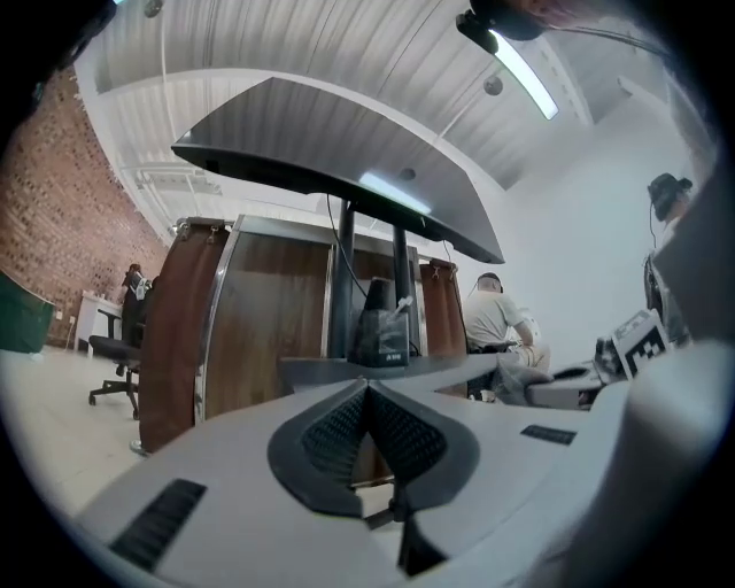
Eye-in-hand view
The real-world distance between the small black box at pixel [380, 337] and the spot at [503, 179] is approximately 342.3cm.
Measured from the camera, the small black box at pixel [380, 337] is 24.7cm away.
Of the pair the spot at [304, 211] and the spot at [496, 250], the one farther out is the spot at [304, 211].
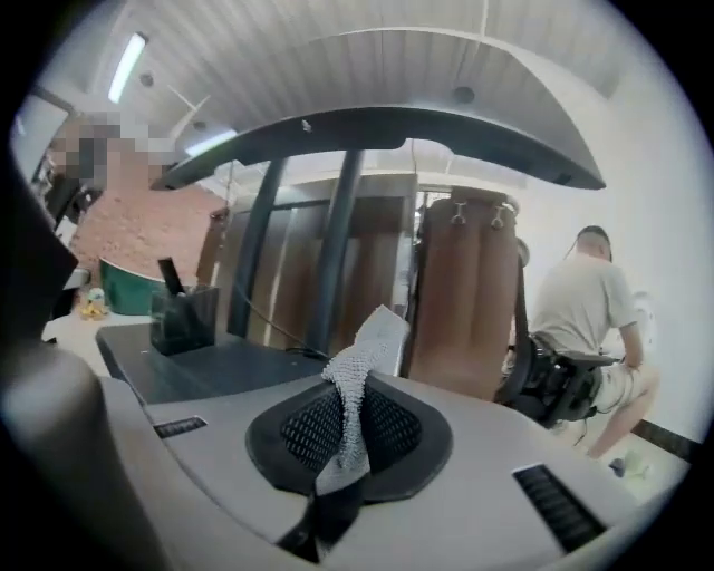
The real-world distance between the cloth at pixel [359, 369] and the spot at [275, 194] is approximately 44.0cm.
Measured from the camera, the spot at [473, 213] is 36.5cm away.
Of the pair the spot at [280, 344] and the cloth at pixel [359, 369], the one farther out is the spot at [280, 344].
